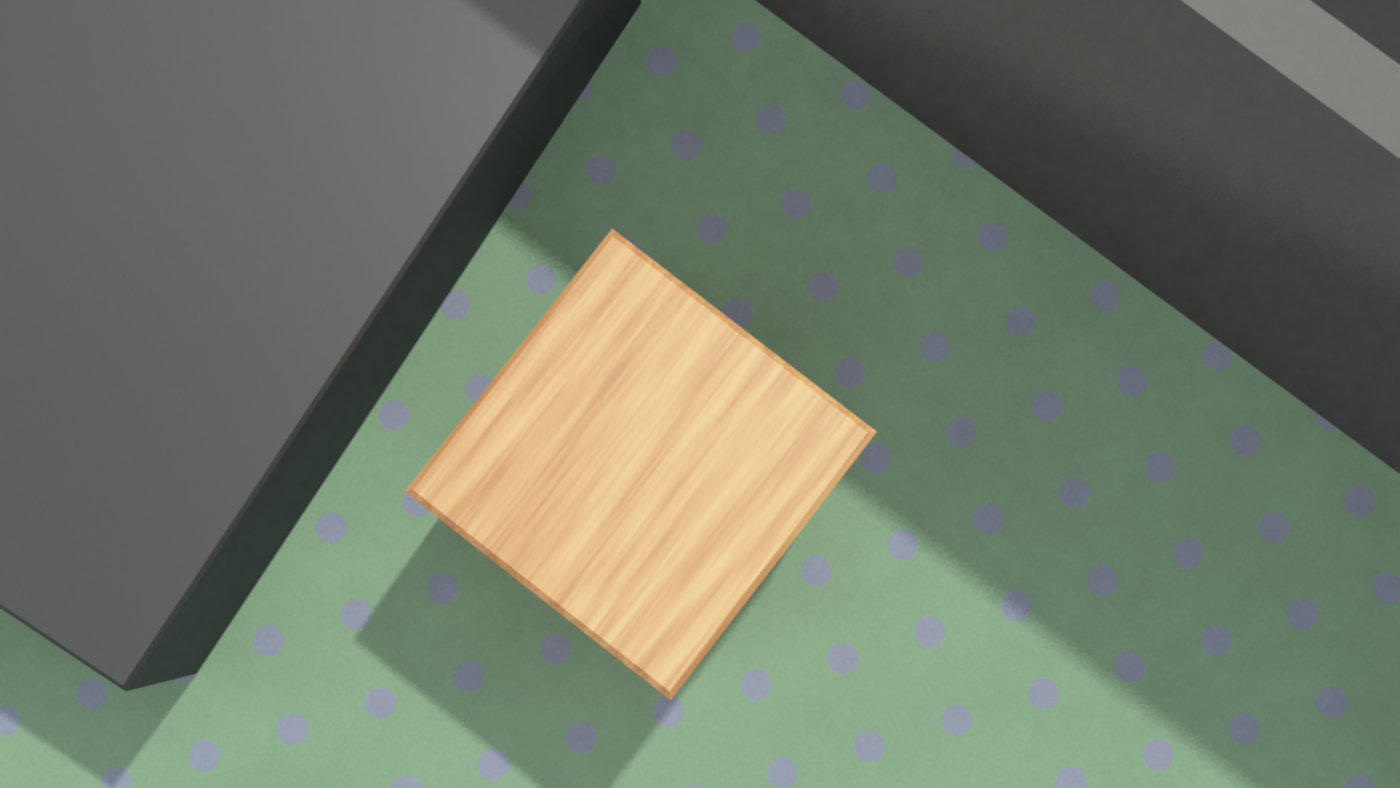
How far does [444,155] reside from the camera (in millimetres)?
302

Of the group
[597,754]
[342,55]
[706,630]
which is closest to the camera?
[706,630]

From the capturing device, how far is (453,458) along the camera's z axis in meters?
0.285

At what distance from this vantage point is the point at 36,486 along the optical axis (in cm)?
29.6

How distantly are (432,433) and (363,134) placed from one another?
0.217ft

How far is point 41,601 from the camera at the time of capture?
0.966 feet

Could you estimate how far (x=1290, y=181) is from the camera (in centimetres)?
25.3

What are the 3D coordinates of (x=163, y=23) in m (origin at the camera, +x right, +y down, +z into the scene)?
(-0.094, -0.065, 0.304)

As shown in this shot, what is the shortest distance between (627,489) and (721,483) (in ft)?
0.051

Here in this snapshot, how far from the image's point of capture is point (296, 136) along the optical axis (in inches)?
11.88

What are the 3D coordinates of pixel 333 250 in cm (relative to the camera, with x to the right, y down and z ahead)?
(-6.3, -2.5, 30.0)

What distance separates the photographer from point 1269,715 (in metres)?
0.336

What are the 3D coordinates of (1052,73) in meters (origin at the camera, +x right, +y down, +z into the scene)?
(0.056, -0.051, 0.278)

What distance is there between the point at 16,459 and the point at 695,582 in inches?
4.66

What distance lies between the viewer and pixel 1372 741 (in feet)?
1.103

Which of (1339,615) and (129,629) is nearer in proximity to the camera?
(129,629)

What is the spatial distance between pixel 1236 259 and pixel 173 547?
0.188 metres

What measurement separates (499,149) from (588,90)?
42mm

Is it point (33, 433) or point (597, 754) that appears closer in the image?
point (33, 433)

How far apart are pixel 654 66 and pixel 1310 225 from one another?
13.8 cm

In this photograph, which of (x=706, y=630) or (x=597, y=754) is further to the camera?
(x=597, y=754)

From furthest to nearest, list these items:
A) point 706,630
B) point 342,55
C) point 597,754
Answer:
point 597,754
point 342,55
point 706,630

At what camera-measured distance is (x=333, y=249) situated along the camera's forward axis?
0.300 meters
